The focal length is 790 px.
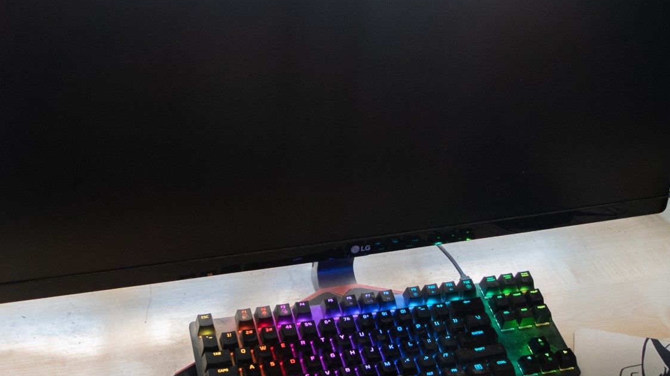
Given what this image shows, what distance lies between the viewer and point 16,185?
0.73 meters

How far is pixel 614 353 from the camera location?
0.87 m

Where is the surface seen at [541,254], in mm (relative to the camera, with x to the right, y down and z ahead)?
(274, 88, 1059)

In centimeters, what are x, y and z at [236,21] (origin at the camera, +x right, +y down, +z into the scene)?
(-9, -15, 72)

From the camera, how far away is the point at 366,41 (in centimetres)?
76

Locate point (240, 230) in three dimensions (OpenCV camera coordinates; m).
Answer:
(-0.10, 0.04, 0.82)

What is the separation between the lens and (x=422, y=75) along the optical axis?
79cm

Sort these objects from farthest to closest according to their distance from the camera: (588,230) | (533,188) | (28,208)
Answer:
(588,230)
(533,188)
(28,208)

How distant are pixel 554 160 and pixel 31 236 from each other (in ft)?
1.85

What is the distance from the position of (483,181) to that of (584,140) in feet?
0.40

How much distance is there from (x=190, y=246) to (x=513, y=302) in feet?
1.18

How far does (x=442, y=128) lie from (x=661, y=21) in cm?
26

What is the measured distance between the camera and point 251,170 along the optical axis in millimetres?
789

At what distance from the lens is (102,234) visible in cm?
78

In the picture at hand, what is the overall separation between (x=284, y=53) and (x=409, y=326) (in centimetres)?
32

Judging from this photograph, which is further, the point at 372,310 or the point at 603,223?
the point at 603,223

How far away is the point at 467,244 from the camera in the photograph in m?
1.08

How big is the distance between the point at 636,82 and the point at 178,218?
0.52m

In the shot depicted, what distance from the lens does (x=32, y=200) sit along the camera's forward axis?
74 cm

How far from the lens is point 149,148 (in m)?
0.75

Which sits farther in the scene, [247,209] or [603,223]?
[603,223]

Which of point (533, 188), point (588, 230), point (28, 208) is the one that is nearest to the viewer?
point (28, 208)
